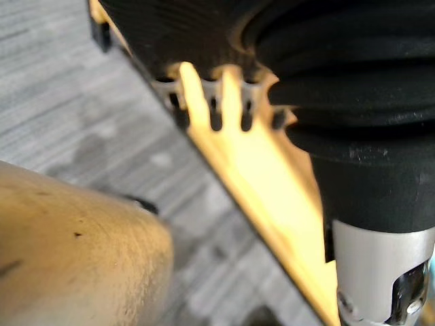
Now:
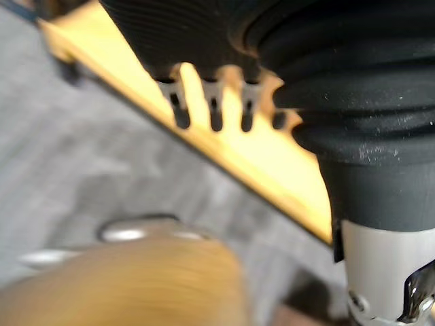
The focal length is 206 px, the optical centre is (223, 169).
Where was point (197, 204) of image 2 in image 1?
[181, 201]
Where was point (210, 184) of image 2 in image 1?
[201, 186]
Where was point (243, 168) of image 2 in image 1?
[236, 181]
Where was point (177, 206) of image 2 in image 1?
[161, 197]
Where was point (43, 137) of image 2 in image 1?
[57, 88]
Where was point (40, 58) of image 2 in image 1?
[83, 17]
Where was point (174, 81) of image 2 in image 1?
on the gripper
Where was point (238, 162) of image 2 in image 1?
[233, 173]
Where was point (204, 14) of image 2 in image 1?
on the gripper
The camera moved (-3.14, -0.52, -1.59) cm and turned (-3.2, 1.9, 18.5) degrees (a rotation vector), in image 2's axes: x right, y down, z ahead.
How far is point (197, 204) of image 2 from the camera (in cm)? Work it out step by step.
Same point in image 1: (181, 201)
Lens distortion: small
Without the rotation = (181, 201) rotated by (3.2, -1.9, -18.5) degrees = (185, 202)
Parallax in x = 185 − 197 = -12 px
Pixels from centre = 185 − 223 = -38 px
Depth = (focal length × move right − pixels from centre × move ahead) ÷ parallax = (206 × (-3.14) − (-38) × (-1.59)) ÷ (-12) = (-646.84 − 60.42) ÷ (-12) = -707.26 ÷ (-12) = 58.9 cm
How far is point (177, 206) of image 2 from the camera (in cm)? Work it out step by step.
Same point in image 1: (161, 197)
Lens distortion: small
Without the rotation = (161, 197) rotated by (3.2, -1.9, -18.5) degrees = (164, 205)
Parallax in x = 164 − 177 = -13 px
Pixels from centre = 164 − 223 = -59 px
Depth = (focal length × move right − pixels from centre × move ahead) ÷ parallax = (206 × (-3.14) − (-59) × (-1.59)) ÷ (-13) = (-646.84 − 93.81) ÷ (-13) = -740.65 ÷ (-13) = 57.0 cm
